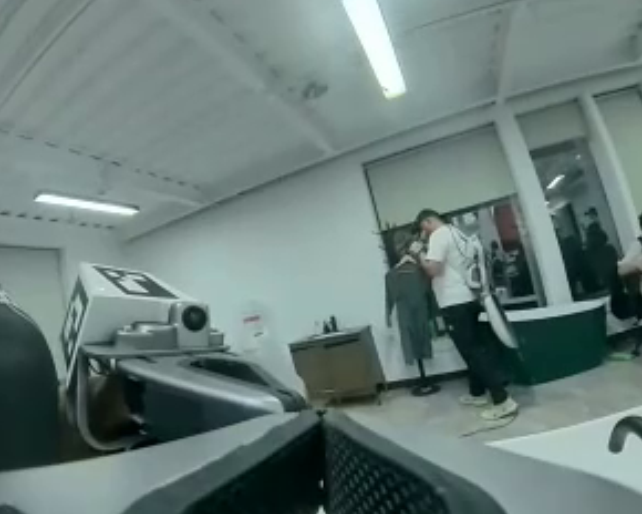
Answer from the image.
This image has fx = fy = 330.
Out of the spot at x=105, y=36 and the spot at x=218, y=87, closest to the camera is the spot at x=105, y=36.
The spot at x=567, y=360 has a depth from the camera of 2.28 m.
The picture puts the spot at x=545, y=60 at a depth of 2.49 m.
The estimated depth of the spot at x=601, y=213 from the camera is 2.84 m.
